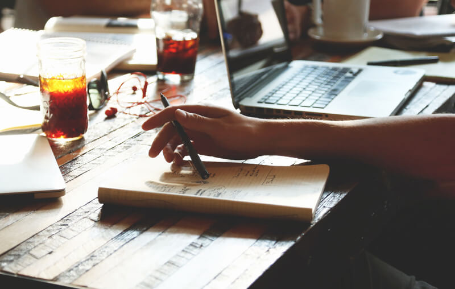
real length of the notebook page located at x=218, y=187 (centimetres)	23
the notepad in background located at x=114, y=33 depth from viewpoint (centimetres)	136
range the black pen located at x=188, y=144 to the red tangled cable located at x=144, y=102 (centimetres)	24
